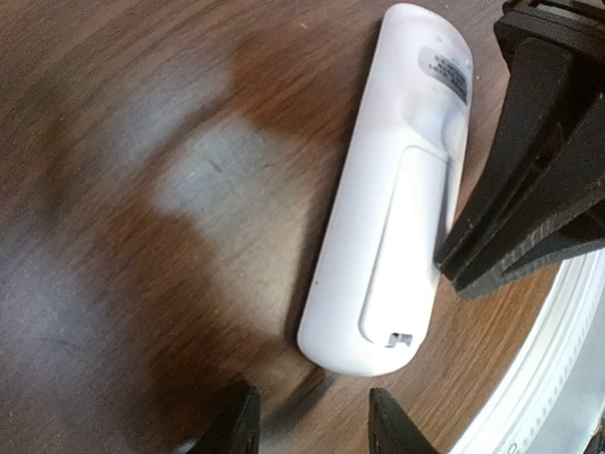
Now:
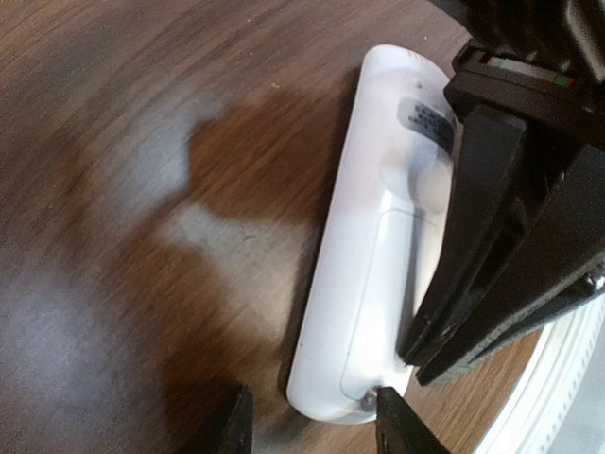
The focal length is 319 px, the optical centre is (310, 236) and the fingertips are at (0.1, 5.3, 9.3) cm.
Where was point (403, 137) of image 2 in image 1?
[423, 81]
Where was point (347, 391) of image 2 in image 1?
[367, 333]
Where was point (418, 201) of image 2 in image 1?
[437, 141]
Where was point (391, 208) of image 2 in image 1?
[413, 145]
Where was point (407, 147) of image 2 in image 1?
[428, 90]
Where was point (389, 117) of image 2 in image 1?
[411, 62]
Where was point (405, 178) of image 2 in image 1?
[425, 118]
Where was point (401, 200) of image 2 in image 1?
[421, 138]
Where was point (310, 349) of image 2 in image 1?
[326, 286]
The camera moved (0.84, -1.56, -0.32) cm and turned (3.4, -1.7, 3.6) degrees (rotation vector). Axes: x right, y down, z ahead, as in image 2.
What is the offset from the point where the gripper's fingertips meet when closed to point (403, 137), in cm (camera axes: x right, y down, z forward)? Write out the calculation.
Match in image 1: (423, 81)
Lens distortion: too large to triangulate
Estimated depth ≈ 9.9 cm
Right of the camera ≈ 3.1 cm
Down from the camera ≈ -3.3 cm
Offset = (right, down, depth) − fingertips = (3.1, -3.3, 9.9) − (0.1, 5.3, 9.3) = (3.0, -8.6, 0.6) cm
Between the fingers? no
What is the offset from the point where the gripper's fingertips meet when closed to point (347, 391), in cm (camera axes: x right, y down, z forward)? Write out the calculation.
Match in image 1: (367, 333)
Lens distortion: too large to triangulate
Estimated depth ≈ 8.8 cm
Right of the camera ≈ 1.1 cm
Down from the camera ≈ 4.7 cm
Offset = (right, down, depth) − fingertips = (1.1, 4.7, 8.8) − (0.1, 5.3, 9.3) = (1.0, -0.6, -0.5) cm
Between the fingers? yes
